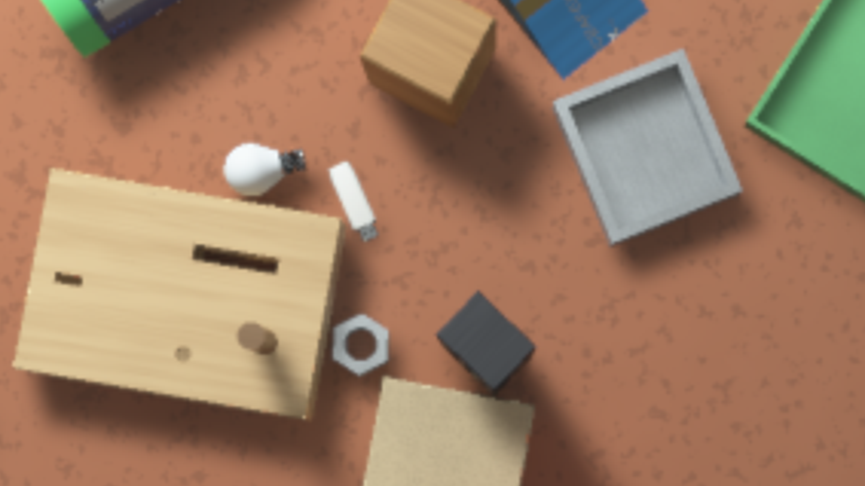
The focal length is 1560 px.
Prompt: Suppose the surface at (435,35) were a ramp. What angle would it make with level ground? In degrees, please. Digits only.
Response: 0

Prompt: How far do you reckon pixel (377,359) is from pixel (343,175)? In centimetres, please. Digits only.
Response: 9.2

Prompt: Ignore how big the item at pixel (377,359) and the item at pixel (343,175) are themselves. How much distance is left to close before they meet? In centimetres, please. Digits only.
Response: 3.6

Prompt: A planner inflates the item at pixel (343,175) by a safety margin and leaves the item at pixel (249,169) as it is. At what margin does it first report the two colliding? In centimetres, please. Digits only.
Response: 1.1

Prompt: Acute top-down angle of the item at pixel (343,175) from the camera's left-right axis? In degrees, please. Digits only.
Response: 66

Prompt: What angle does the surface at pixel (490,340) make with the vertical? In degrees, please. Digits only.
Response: 90

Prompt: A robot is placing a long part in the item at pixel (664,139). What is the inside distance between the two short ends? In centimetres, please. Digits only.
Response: 6.4

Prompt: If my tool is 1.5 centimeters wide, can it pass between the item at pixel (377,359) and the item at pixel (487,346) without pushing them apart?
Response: Yes

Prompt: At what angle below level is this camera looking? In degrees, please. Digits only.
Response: 82

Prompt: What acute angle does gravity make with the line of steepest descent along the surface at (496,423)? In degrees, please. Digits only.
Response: 90

